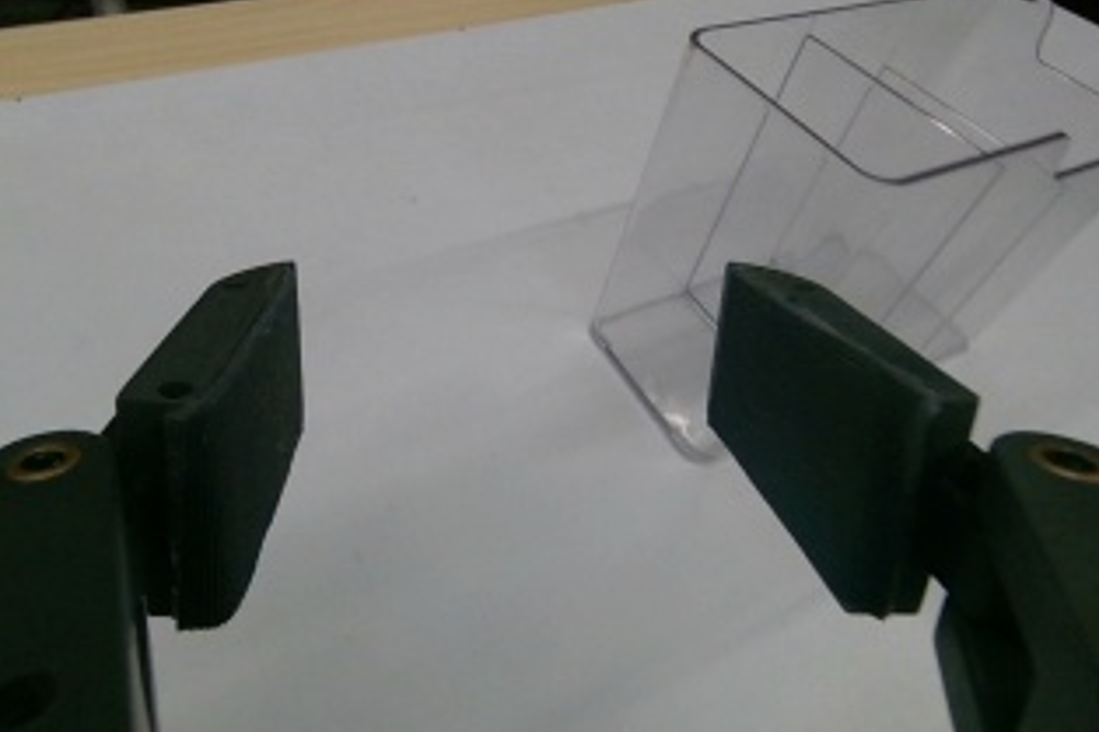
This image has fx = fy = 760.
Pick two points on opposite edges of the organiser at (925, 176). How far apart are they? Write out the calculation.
Physical size: about 16.2 cm
Opposite edges: (621, 369), (1047, 0)
Size in the image = sqrt((1047 - 621)^2 + (369 - 0)^2) = 564 px
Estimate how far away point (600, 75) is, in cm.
35.6
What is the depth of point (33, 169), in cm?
26.9
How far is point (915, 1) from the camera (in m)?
0.208
